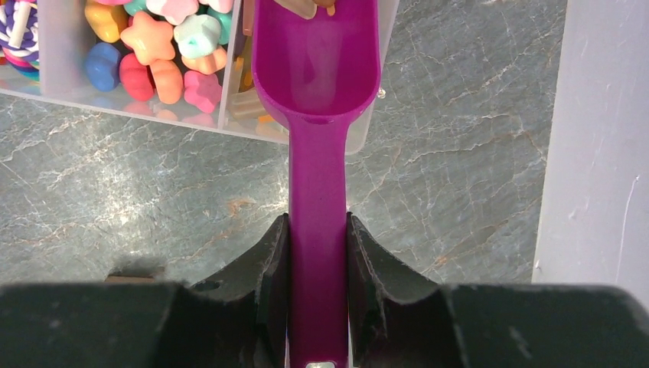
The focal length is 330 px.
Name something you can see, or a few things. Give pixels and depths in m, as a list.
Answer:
- purple scoop [316, 62]: 0.168 m

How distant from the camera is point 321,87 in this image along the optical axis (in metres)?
0.166

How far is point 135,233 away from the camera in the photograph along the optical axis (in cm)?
21.8

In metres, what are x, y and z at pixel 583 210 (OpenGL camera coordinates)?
(0.246, -0.024, -0.309)

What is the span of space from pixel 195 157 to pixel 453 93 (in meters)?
0.186

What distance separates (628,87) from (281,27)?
0.896 feet

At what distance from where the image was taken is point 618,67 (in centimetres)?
25.8

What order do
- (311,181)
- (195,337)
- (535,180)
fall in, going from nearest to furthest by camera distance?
(195,337), (311,181), (535,180)

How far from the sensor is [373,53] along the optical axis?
15.7 centimetres

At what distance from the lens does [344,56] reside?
16.7 centimetres

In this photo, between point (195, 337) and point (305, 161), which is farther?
point (305, 161)

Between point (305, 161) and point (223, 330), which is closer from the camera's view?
point (223, 330)

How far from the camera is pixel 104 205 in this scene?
20.8 centimetres

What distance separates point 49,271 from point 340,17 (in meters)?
0.239

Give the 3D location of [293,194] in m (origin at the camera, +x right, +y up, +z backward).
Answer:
(-0.011, -0.004, -0.129)

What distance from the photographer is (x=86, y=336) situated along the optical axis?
3.1cm

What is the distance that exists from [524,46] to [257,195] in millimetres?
223

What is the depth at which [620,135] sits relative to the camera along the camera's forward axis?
0.874ft
